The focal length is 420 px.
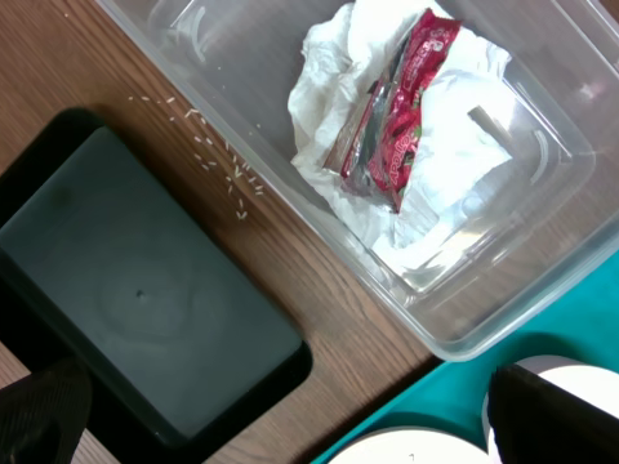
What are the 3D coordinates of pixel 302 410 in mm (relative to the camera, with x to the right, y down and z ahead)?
(-7, 157, 368)

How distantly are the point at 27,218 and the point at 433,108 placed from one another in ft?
1.13

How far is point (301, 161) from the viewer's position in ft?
0.91

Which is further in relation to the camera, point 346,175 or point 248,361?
point 248,361

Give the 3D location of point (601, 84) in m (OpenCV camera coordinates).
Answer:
(0.170, -0.086, 0.249)

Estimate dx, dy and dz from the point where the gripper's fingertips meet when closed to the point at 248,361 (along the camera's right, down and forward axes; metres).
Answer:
(-0.049, 0.078, 0.264)

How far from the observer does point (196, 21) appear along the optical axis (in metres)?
0.32

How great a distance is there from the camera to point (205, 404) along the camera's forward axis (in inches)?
14.40

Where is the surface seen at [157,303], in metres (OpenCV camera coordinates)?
(-0.131, 0.062, 0.356)

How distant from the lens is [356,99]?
27.7 cm

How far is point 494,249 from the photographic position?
33.8cm

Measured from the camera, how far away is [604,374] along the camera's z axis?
1.001 ft

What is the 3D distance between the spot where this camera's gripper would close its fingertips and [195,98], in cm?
21.4

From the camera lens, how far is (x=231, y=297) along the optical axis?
1.158 feet

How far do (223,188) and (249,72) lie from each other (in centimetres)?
9.4

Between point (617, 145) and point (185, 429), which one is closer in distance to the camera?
point (617, 145)

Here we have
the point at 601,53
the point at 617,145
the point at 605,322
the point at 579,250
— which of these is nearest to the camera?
the point at 601,53

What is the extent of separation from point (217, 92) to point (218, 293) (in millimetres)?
164

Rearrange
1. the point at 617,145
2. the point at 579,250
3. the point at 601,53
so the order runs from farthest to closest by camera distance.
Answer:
the point at 617,145
the point at 579,250
the point at 601,53

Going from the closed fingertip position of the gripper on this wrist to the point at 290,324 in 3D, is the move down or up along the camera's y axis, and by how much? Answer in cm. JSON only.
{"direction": "down", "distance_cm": 4.4}

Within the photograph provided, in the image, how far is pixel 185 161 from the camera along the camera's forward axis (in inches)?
13.42

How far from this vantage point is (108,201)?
0.34m

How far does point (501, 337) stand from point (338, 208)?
0.419ft

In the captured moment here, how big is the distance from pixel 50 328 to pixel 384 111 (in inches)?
13.19

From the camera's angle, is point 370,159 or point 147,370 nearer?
point 370,159

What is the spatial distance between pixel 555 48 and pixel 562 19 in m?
0.04

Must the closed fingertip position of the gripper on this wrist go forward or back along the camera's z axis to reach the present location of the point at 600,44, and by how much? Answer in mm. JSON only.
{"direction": "forward", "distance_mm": 131}
